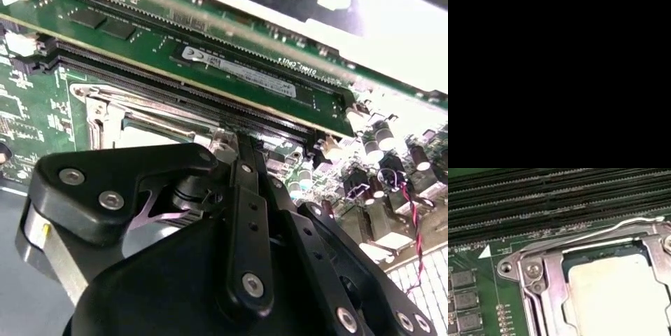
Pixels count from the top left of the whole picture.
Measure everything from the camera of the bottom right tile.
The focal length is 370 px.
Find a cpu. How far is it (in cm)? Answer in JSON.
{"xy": [620, 305], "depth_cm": 16.8}
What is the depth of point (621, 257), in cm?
17.7
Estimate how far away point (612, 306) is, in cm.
16.8
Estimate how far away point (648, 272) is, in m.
0.17
